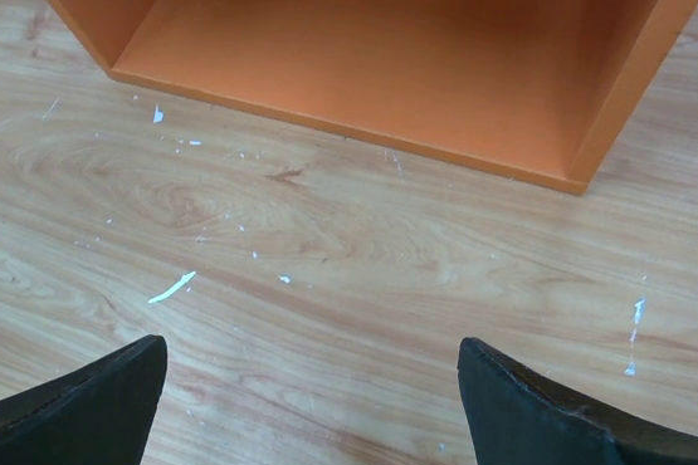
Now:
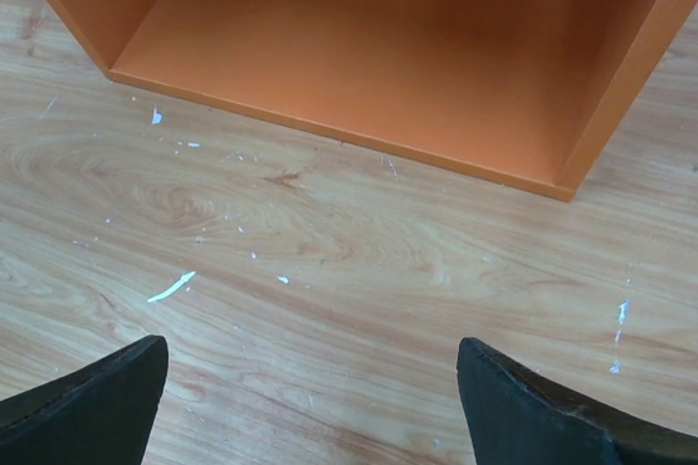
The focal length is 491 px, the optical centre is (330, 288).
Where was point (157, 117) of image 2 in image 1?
[159, 116]
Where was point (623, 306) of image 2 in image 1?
[639, 304]
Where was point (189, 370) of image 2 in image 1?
[189, 372]
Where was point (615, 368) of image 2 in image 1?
[631, 370]
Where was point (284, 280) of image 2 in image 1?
[286, 280]
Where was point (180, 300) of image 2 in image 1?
[180, 301]
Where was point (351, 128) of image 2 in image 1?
[354, 123]
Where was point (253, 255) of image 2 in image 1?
[254, 255]
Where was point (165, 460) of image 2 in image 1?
[164, 464]
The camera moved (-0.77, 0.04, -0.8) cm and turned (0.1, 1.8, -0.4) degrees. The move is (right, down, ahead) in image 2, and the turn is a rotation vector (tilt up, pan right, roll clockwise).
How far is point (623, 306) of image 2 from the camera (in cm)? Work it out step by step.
In image 1: (639, 304)
Lens distortion: small
Without the rotation = (639, 304) rotated by (-0.1, -1.8, 0.4) degrees = (618, 307)
Parallax in x = 618 − 623 = -5 px, too small to triangulate
Depth by eye ≈ 26.5 cm
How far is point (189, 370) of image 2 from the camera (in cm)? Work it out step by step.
In image 1: (189, 372)
Lens distortion: small
Without the rotation = (189, 372) rotated by (-0.1, -1.8, 0.4) degrees = (172, 373)
Parallax in x = 172 − 189 = -17 px
Pixels from centre = 172 − 330 = -158 px
Depth = (focal length × move right − pixels from centre × move ahead) ÷ parallax = (491 × (-0.77) − (-158) × (-0.8)) ÷ (-17) = (-378.07 − 126.4) ÷ (-17) = -504.47 ÷ (-17) = 29.7 cm
